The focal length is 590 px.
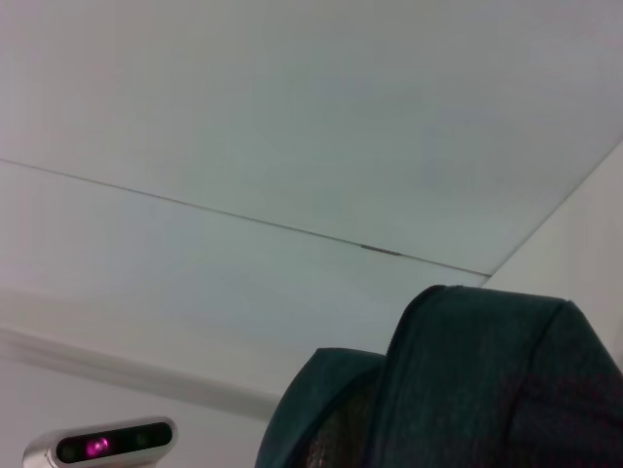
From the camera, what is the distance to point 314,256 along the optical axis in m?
0.65

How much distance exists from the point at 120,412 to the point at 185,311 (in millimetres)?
449

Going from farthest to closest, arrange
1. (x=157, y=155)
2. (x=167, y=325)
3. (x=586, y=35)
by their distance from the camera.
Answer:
(x=167, y=325) → (x=157, y=155) → (x=586, y=35)

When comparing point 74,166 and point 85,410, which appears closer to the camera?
point 74,166

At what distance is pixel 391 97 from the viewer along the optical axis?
0.45 metres

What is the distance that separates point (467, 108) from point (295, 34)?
0.14 meters

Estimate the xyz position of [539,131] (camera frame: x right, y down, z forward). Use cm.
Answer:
(16.9, -8.0, 45.2)

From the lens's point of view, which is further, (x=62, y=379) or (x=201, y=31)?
(x=62, y=379)

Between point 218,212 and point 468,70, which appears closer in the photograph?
point 468,70

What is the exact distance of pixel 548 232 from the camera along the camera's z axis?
0.53m

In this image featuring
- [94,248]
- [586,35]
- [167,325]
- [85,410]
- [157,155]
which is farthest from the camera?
[85,410]

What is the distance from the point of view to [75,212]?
668 mm

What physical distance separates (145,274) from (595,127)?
21.89 inches

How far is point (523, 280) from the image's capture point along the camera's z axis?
1.875ft

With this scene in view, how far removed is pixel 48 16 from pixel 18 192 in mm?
277

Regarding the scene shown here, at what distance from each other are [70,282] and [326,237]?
429mm

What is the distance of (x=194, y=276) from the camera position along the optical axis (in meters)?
0.75

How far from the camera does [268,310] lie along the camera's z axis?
30.90 inches

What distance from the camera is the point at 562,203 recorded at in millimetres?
515

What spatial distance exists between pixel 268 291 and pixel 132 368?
51.9cm

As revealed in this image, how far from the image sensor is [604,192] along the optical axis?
0.46m

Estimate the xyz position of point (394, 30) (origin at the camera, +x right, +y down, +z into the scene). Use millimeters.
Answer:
(51, -138, 399)

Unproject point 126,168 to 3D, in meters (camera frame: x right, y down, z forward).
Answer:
(-0.188, -0.066, 0.578)
